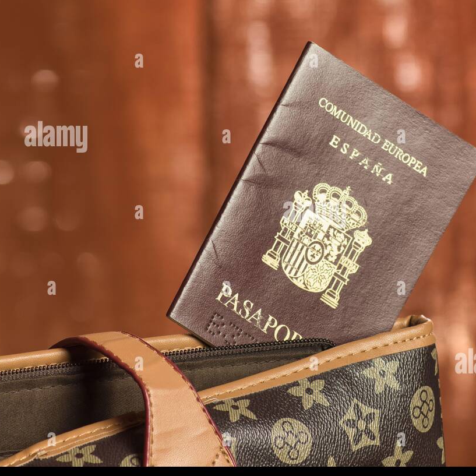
A ruler laid along the creased passport cover near x=327, y=215 would read about 13.0 centimetres.
The true width of the creased passport cover near x=327, y=215 is 9.0 centimetres.
The creased passport cover near x=327, y=215 and the tan leather handle near x=162, y=402 are 11.3 centimetres apart.
The camera sees the tan leather handle at a depth of 26.6 centimetres.
